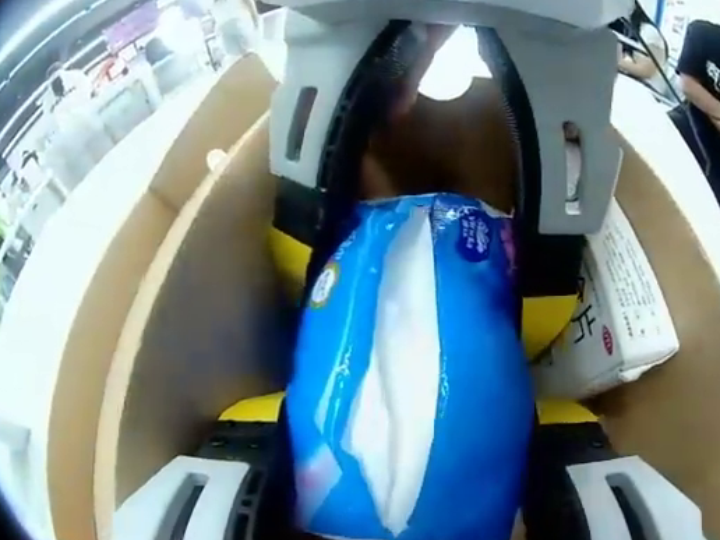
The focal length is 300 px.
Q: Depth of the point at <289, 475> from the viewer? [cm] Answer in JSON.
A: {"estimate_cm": 7.2}
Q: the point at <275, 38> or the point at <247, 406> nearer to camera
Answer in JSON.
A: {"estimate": "point at <247, 406>"}
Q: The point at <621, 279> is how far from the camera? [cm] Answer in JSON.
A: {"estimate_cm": 7.0}
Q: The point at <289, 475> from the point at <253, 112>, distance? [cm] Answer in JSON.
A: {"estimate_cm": 17.9}
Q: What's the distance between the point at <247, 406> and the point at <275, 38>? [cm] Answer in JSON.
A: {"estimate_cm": 264.0}
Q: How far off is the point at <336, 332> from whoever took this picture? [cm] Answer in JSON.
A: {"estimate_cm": 8.7}
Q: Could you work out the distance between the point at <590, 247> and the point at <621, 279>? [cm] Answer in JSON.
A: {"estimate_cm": 1.7}
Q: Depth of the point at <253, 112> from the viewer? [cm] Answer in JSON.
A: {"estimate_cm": 15.2}
